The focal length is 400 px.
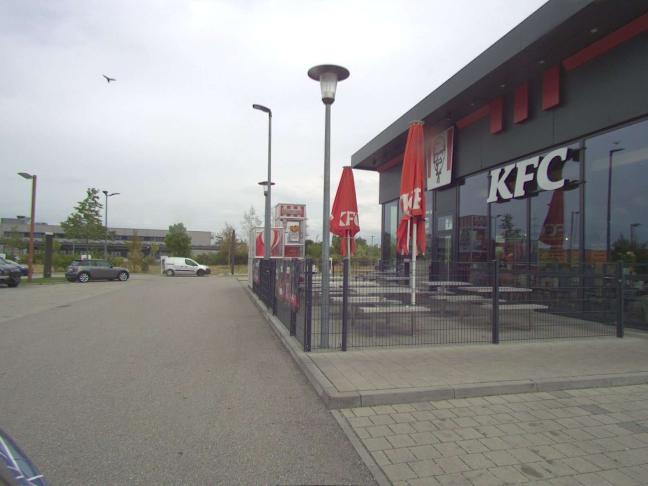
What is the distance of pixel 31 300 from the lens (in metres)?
14.8

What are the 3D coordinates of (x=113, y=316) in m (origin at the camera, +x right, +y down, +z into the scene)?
(-5.35, 1.82, 10.27)

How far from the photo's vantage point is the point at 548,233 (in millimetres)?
14962

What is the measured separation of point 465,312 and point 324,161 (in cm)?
620

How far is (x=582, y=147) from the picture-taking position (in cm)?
921

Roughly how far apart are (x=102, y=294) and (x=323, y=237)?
15138 mm

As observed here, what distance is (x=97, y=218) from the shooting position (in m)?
29.0

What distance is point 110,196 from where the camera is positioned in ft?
96.8

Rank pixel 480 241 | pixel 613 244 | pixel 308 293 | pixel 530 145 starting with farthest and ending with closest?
pixel 613 244 > pixel 480 241 > pixel 530 145 > pixel 308 293

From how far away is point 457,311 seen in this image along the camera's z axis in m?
10.3

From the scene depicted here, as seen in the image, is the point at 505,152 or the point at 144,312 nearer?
the point at 144,312

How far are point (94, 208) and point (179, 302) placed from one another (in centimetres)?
1977

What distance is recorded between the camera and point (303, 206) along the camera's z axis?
18515 mm

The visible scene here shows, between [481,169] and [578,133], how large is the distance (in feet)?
11.6

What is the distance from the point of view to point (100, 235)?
2924cm

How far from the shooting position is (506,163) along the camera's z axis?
11.7 m

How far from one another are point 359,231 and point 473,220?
999cm

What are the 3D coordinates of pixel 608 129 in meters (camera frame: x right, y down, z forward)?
(6.00, -2.31, 8.51)

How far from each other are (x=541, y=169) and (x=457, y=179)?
400 cm

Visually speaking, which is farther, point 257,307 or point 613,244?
point 613,244

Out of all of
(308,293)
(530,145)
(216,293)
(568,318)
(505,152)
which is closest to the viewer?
(308,293)

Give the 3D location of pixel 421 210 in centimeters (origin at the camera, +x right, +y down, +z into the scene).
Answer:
(203, -66, 842)

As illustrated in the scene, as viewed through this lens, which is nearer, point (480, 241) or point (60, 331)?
point (60, 331)
